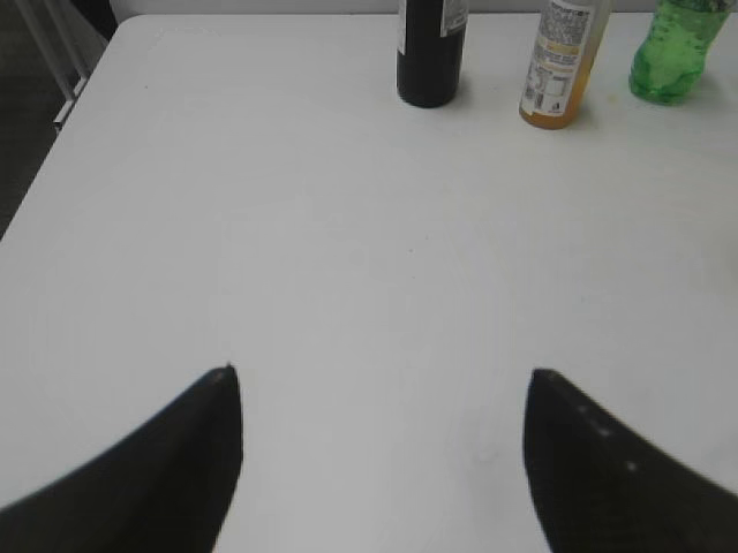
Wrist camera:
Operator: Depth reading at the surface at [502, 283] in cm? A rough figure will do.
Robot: About 39 cm
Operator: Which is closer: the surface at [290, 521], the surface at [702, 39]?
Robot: The surface at [290, 521]
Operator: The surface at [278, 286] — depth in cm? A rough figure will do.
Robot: About 39 cm
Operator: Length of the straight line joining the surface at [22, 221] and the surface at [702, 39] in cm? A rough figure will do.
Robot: About 57 cm
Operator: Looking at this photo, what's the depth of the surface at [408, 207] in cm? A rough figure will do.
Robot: About 44 cm
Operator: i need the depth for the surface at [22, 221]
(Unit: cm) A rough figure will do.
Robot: About 43 cm
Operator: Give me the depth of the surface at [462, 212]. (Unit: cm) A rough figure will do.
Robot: About 44 cm
